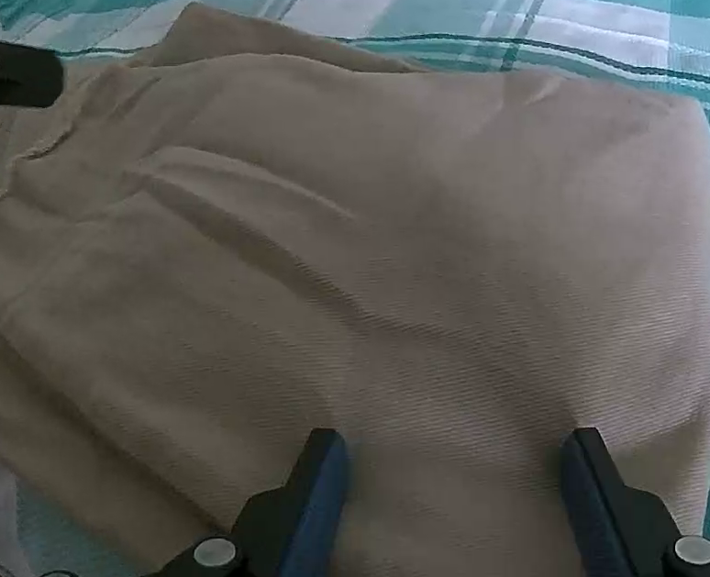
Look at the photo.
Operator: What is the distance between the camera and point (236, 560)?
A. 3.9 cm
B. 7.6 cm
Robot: B.
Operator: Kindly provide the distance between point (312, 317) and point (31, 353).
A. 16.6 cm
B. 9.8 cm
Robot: B.
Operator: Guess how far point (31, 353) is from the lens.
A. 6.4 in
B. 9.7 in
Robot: A.
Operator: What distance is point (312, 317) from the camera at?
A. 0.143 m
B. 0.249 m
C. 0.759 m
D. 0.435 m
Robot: A.
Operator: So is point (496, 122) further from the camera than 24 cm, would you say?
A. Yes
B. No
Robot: B.
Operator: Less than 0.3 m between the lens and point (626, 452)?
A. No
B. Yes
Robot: B.
